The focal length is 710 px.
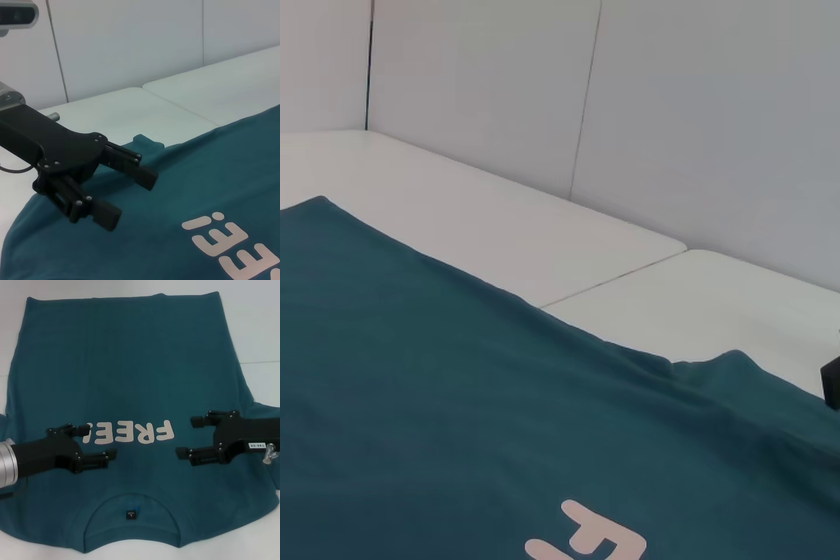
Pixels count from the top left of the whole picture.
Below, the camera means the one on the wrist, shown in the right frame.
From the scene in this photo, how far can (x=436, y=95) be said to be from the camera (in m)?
1.061

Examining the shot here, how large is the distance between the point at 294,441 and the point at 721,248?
594mm

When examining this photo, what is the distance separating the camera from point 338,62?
1.067 metres

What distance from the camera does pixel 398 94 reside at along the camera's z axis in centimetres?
110.2

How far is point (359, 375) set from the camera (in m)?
0.451

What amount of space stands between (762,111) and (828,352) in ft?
1.001

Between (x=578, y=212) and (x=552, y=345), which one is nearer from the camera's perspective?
(x=552, y=345)

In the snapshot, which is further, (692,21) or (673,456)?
(692,21)

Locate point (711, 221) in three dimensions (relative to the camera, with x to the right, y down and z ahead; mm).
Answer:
(181, -71, 857)

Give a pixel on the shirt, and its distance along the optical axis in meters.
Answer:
(355,386), 0.439 meters

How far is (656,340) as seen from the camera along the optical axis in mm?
586

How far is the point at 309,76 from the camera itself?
1037mm

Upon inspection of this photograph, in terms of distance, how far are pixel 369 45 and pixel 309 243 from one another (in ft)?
1.885

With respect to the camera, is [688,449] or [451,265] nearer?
[688,449]

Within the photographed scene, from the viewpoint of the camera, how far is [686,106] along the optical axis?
2.780 feet

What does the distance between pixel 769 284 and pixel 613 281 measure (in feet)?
0.615

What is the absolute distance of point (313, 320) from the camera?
0.509 metres

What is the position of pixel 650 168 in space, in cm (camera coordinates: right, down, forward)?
(11.3, -13.9, 89.1)
